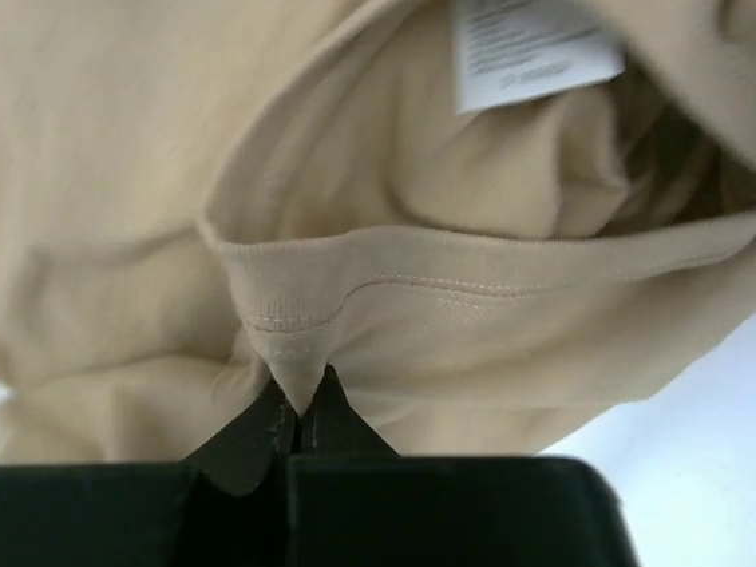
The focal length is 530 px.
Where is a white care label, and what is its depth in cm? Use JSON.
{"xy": [529, 42], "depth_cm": 12.5}
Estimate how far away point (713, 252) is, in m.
0.150
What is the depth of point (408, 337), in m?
0.156
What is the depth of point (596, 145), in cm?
14.0
